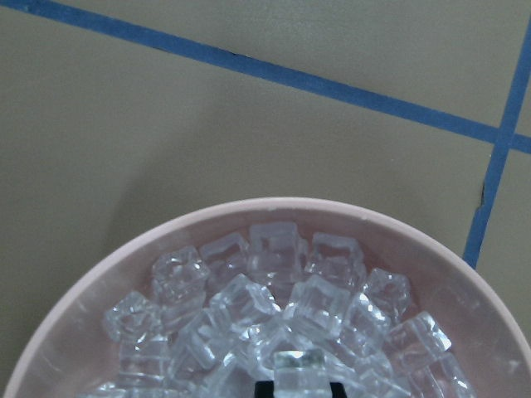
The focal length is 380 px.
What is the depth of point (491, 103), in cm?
23.3
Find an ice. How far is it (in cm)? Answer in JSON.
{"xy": [131, 321], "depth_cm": 17.6}
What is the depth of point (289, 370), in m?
0.14
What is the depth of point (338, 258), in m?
0.18
